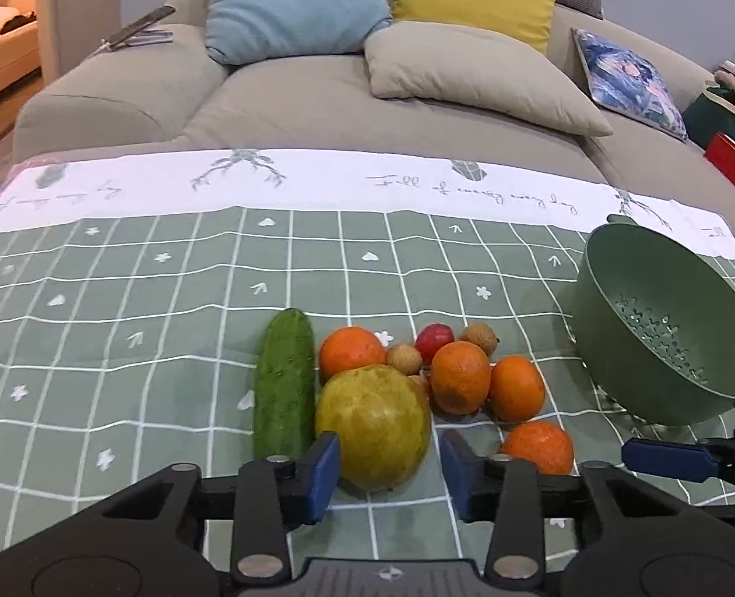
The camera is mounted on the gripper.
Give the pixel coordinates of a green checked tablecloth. 97,309
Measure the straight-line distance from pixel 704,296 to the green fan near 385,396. Not in this picture
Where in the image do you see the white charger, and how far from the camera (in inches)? White charger not visible
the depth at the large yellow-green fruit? About 8.2 inches
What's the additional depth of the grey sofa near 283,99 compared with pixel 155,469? About 17.4 inches
